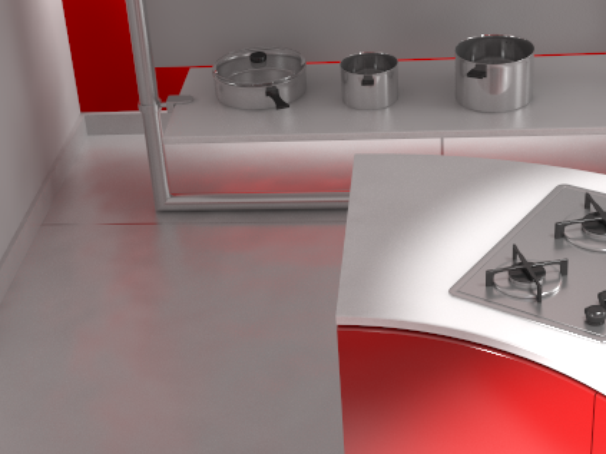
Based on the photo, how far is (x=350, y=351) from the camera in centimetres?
225

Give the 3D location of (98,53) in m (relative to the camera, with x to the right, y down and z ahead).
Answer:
(-0.78, -0.66, 4.76)

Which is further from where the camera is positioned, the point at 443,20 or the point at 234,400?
the point at 443,20

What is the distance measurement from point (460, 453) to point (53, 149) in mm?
2636

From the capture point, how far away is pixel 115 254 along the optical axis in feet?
13.6

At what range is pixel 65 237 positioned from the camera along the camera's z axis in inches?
168

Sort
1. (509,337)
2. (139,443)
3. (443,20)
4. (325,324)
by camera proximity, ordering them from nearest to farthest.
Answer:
(509,337) → (139,443) → (325,324) → (443,20)

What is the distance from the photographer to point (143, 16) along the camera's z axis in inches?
157

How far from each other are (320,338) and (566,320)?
1.57 metres

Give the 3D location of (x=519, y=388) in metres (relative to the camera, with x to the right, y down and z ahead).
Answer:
(0.36, 0.27, 2.15)

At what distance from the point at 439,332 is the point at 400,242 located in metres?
0.28

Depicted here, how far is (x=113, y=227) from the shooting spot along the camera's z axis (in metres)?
4.30

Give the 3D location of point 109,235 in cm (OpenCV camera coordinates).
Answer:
(-65, 3, 425)

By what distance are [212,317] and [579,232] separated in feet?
5.37

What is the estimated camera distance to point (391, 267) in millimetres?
2337

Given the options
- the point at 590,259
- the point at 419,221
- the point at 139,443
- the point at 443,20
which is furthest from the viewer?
the point at 443,20

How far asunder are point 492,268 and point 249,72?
6.26ft

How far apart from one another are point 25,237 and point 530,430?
240 centimetres

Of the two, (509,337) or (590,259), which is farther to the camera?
(590,259)

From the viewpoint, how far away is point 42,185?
4396mm

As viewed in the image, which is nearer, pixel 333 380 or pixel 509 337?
pixel 509 337

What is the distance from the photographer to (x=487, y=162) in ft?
8.72

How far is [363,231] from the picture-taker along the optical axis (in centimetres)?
245
